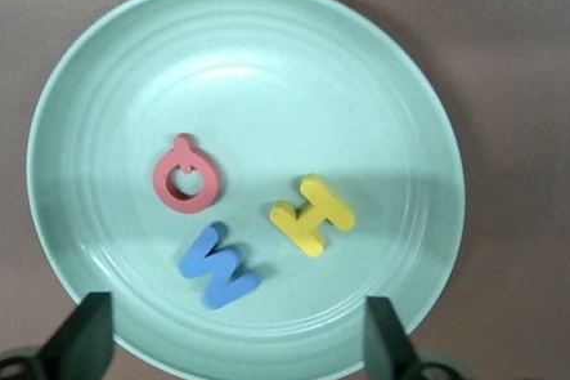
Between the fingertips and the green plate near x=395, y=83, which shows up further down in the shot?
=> the fingertips
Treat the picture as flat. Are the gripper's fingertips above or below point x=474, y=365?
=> above
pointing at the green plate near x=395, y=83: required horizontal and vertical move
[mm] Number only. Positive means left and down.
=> -63, -81
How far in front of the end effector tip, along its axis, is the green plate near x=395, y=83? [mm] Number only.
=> 52
